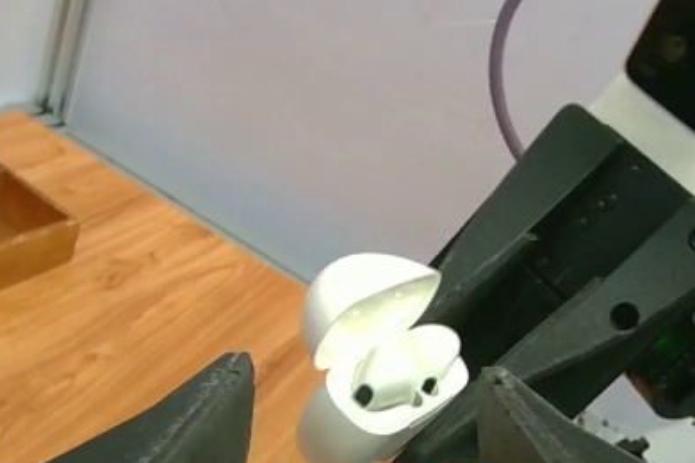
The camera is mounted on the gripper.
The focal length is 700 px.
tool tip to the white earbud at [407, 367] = 1.1 centimeters
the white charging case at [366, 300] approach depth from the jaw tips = 1.3 centimeters
